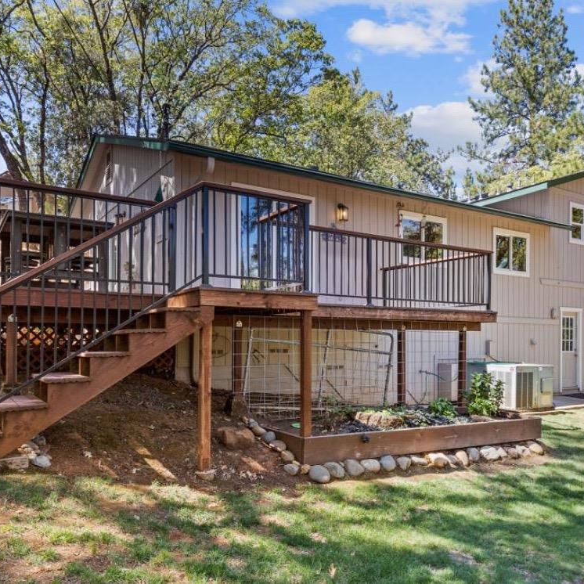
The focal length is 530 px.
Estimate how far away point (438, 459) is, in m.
6.06
